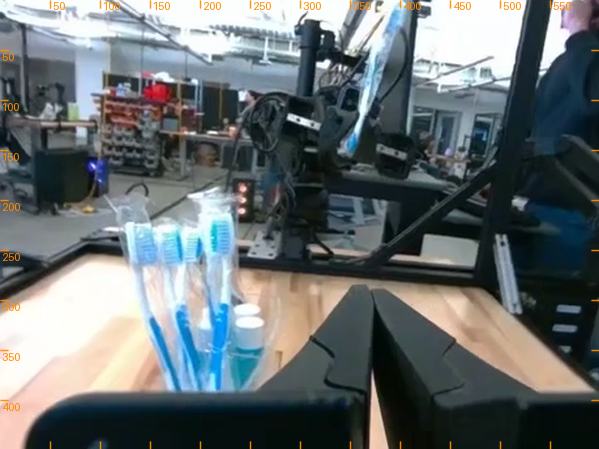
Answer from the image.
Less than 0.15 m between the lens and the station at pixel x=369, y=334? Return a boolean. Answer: True
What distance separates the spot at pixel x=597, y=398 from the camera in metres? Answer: It's roughly 0.033 m from the lens.
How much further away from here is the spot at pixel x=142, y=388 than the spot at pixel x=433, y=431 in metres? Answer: Something like 0.344 m.
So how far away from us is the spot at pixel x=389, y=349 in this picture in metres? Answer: It's roughly 0.080 m from the lens.
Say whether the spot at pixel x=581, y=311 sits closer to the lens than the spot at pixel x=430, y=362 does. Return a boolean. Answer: False
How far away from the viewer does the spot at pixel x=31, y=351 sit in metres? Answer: Estimated at 0.446 m.
